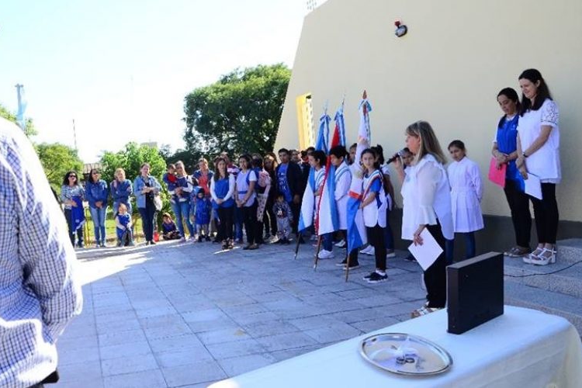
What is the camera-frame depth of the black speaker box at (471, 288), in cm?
199.5
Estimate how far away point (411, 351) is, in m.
1.791
